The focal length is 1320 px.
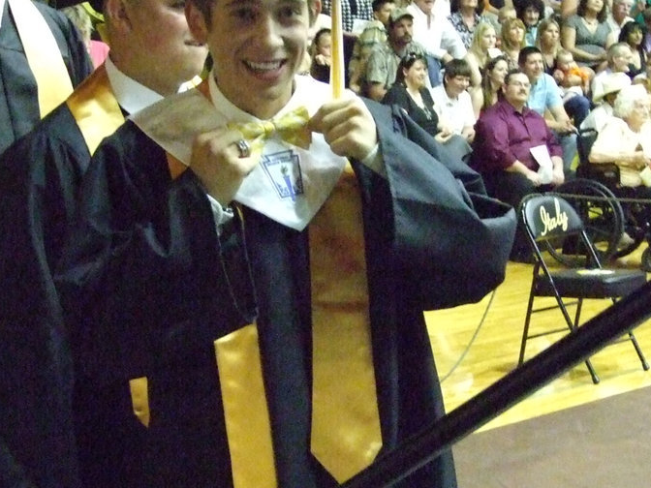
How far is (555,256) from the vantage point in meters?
6.03

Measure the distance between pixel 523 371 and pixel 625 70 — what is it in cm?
803

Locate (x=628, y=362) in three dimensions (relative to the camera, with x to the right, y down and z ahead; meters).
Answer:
(1.28, 0.50, 5.56)

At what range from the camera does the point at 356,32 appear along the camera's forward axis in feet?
29.0

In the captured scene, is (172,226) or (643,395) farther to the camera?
(643,395)

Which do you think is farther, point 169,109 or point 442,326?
point 442,326

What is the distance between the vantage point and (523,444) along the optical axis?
433cm

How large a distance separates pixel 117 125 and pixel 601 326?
3.19 feet

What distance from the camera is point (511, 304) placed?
6791 millimetres

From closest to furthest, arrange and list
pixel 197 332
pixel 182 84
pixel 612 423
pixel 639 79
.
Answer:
pixel 197 332
pixel 182 84
pixel 612 423
pixel 639 79

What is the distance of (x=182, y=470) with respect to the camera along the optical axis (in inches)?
68.0

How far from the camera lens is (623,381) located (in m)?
5.21

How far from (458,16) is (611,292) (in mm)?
4338

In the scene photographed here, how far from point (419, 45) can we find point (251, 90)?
23.2 ft

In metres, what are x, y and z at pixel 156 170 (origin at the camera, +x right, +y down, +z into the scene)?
(-0.23, -0.10, 1.77)

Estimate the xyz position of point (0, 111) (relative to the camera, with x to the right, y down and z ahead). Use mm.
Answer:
(-590, -240, 2395)

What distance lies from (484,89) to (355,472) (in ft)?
22.2

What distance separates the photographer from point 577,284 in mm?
5512

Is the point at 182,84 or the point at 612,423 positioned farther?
the point at 612,423

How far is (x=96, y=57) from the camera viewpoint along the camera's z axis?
4355 mm

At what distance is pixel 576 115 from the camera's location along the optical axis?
9050 mm

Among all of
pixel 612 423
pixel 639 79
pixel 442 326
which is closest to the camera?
pixel 612 423

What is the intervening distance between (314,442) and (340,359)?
0.37 feet
